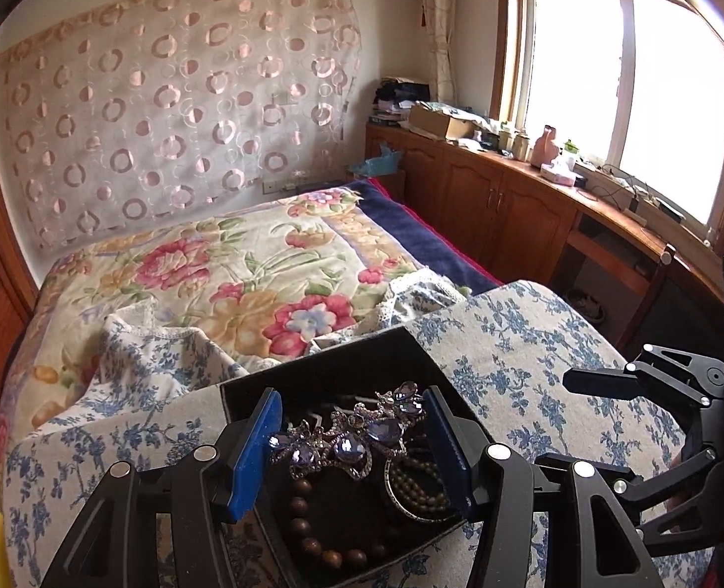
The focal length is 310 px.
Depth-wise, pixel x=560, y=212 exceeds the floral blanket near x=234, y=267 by 17.3 cm.
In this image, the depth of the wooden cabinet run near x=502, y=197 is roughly 127.1 cm.
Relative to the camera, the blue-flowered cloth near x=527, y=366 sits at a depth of 25.9 cm.
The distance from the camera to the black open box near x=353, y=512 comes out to 15.2 cm.
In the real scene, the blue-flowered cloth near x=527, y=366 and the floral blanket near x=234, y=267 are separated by 82.3 cm, point to point.
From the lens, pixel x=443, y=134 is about 146.6 cm away.
